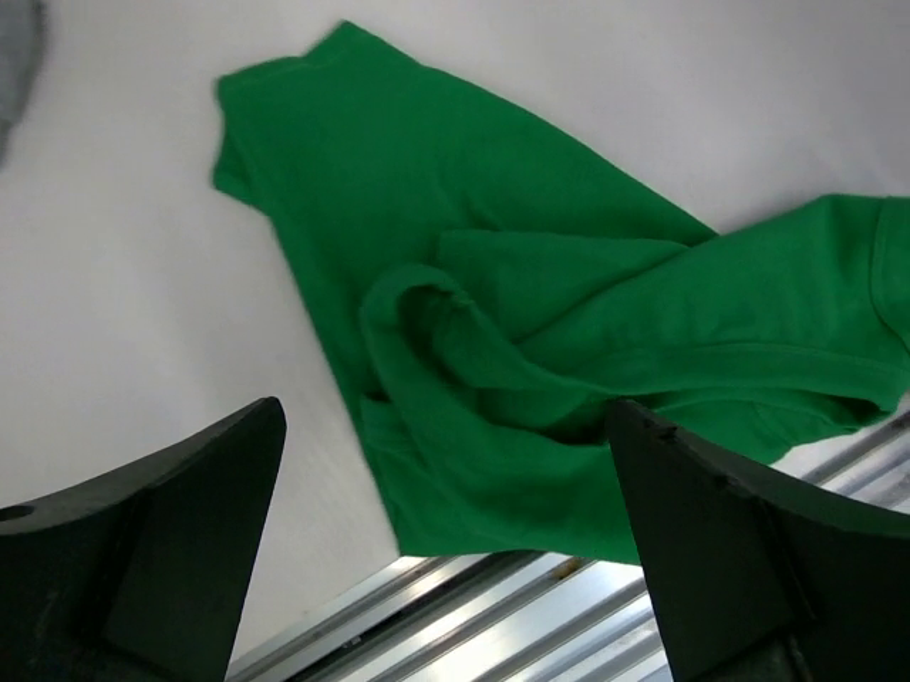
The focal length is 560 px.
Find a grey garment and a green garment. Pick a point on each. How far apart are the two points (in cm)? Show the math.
Grey garment: at (30, 53), depth ≈ 29.1 cm
Green garment: at (498, 284), depth ≈ 26.4 cm
Difference in the image plane ≈ 27.6 cm
Depth difference = 29.1 − 26.4 = 2.7 cm
Straight-line distance = √(difference in the image plane² + depth difference²) = √(27.6² + 2.7²) = 27.7 cm
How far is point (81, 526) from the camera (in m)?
0.07
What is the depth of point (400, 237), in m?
0.28
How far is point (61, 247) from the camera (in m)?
0.29
